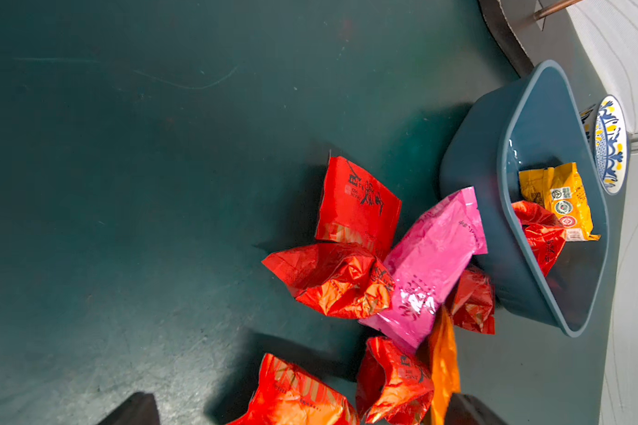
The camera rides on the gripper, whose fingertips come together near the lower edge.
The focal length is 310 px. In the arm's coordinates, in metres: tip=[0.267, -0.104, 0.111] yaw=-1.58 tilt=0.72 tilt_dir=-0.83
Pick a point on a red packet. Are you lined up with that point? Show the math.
Red packet: pixel (395, 387)
Going straight down, the gripper lands at: (207, 331)
Error right in the image ≈ 0.109 m
Error up in the image ≈ -0.040 m
Image right, in the arm's axes = (cos(yaw), sin(yaw)) = (cos(-1.58), sin(-1.58)) = (-0.009, -1.000)
Image up, in the arm's axes = (-sin(yaw), cos(yaw)) = (1.000, -0.009)
Move = error right * image right + error up * image up = 0.109 * (-0.009, -1.000) + (-0.040) * (1.000, -0.009) = (-0.041, -0.109) m
Target = tip + move = (0.267, -0.104) + (-0.041, -0.109) = (0.226, -0.213) m
Length of the move = sqrt((-0.041)^2 + (-0.109)^2) = 0.116 m
Lined up (within 0.02 m)? 0.116 >= 0.02, so no
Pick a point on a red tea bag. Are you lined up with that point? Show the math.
Red tea bag: pixel (333, 275)
Going straight down, the gripper lands at: (207, 331)
Error right in the image ≈ 0.060 m
Error up in the image ≈ 0.032 m
Image right, in the arm's axes = (cos(yaw), sin(yaw)) = (cos(-1.58), sin(-1.58)) = (-0.009, -1.000)
Image up, in the arm's axes = (-sin(yaw), cos(yaw)) = (1.000, -0.009)
Move = error right * image right + error up * image up = 0.060 * (-0.009, -1.000) + 0.032 * (1.000, -0.009) = (0.031, -0.060) m
Target = tip + move = (0.267, -0.104) + (0.031, -0.060) = (0.298, -0.164) m
Length of the move = sqrt(0.031^2 + (-0.060)^2) = 0.068 m
Lined up (within 0.02 m)? 0.068 >= 0.02, so no
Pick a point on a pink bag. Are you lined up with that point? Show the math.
Pink bag: pixel (426, 262)
Going straight down, the gripper lands at: (207, 331)
Error right in the image ≈ 0.146 m
Error up in the image ≈ 0.035 m
Image right, in the arm's axes = (cos(yaw), sin(yaw)) = (cos(-1.58), sin(-1.58)) = (-0.009, -1.000)
Image up, in the arm's axes = (-sin(yaw), cos(yaw)) = (1.000, -0.009)
Move = error right * image right + error up * image up = 0.146 * (-0.009, -1.000) + 0.035 * (1.000, -0.009) = (0.034, -0.146) m
Target = tip + move = (0.267, -0.104) + (0.034, -0.146) = (0.301, -0.250) m
Length of the move = sqrt(0.034^2 + (-0.146)^2) = 0.150 m
Lined up (within 0.02 m)? 0.150 >= 0.02, so no
